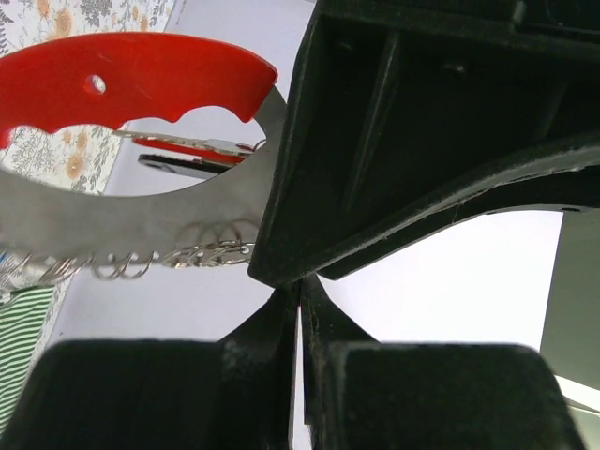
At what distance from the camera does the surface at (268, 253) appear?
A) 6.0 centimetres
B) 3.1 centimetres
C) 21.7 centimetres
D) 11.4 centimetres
D) 11.4 centimetres
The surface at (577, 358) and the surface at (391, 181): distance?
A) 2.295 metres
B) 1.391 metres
B) 1.391 metres
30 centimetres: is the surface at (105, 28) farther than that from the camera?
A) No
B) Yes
B) Yes
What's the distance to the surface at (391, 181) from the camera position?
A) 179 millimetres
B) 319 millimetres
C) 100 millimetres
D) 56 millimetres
C) 100 millimetres
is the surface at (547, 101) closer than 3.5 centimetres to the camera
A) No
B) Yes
A) No
